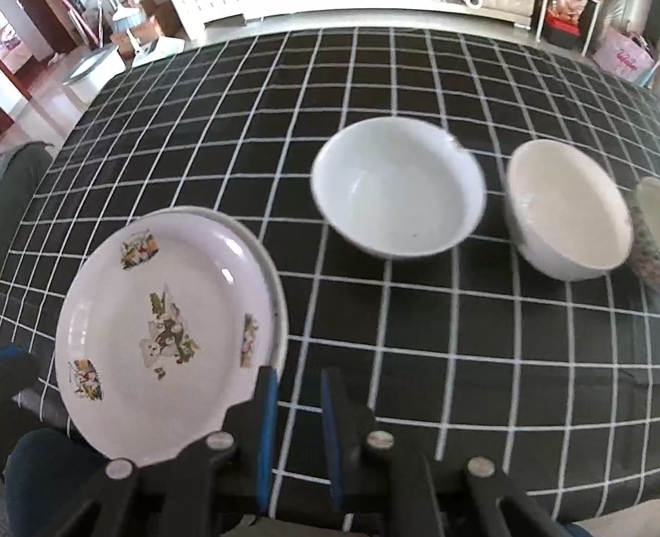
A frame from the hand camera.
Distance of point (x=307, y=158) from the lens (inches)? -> 11.6 in
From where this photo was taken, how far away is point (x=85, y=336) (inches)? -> 8.3 in
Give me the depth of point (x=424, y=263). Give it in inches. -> 9.4 in
